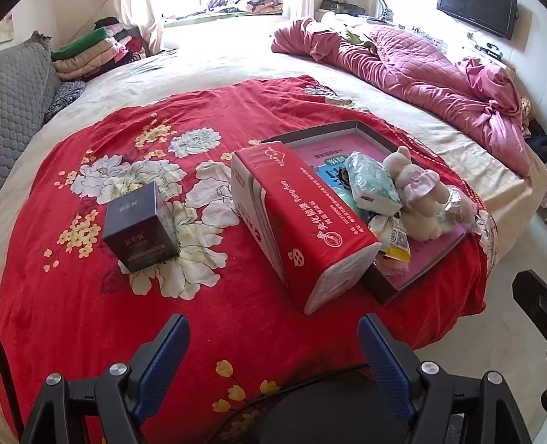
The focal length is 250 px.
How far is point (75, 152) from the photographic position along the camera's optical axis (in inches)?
18.36

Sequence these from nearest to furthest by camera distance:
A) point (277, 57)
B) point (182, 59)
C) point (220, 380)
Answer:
1. point (220, 380)
2. point (277, 57)
3. point (182, 59)

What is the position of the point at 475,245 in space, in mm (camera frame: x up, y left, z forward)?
(-28, -322, 304)

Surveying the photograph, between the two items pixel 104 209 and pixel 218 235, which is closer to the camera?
pixel 218 235

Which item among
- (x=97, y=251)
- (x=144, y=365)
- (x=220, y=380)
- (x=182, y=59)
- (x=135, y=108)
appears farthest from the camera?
(x=182, y=59)

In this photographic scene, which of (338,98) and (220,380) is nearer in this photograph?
(220,380)

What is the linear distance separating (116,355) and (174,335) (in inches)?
7.49

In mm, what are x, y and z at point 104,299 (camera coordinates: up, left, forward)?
(-90, 209, 248)

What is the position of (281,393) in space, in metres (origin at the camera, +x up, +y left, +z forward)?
(-0.162, -0.007, 0.198)

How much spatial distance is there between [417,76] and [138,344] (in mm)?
1026

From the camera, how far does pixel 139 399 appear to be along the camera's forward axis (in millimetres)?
57

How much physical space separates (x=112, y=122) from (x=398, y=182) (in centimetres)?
67.6

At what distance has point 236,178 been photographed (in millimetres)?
289

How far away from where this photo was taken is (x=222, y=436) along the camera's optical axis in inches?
7.27

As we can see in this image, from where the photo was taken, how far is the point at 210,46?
1.324 metres

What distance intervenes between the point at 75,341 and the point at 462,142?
0.919m

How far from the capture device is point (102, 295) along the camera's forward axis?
25.1 cm

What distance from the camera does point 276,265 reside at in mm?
263

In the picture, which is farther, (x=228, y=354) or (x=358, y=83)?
(x=358, y=83)

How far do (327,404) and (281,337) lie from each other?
0.082 meters

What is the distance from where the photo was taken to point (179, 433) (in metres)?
0.169

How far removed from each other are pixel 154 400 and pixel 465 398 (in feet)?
0.360

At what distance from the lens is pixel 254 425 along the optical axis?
188mm
